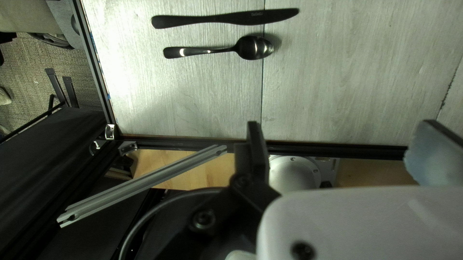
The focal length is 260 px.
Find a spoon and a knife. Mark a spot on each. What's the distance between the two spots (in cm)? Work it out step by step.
Spoon: pixel (253, 47), depth ≈ 42.3 cm
Knife: pixel (256, 17), depth ≈ 41.4 cm
Gap across the image ≈ 4.5 cm
Depth gap = 42.3 − 41.4 = 0.9 cm
Total distance = √(gap across the image² + depth gap²) = √(4.5² + 0.9²) = 4.6 cm
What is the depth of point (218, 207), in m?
0.102
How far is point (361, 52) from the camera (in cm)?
42.1
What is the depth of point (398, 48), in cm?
41.0
